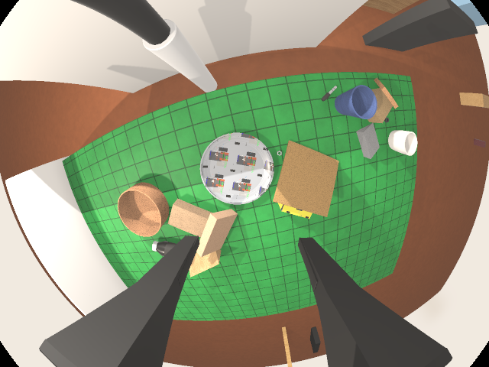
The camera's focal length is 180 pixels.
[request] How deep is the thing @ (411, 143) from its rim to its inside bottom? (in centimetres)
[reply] 6
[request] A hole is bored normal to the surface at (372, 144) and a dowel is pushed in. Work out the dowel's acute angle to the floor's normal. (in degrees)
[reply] 27
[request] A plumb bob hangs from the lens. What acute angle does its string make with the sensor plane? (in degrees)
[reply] 71
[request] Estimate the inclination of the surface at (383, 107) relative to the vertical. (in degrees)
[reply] 90
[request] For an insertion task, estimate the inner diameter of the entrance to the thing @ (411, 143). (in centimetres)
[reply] 6
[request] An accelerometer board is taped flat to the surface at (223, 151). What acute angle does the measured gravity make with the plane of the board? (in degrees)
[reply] 89
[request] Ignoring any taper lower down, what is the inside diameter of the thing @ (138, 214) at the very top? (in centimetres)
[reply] 13
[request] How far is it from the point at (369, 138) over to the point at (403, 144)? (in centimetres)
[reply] 10
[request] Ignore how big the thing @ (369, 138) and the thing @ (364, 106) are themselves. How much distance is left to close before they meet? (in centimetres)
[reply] 5
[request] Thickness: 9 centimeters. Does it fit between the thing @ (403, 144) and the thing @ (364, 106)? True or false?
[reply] true
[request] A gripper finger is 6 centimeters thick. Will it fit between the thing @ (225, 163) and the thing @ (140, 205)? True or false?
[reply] true
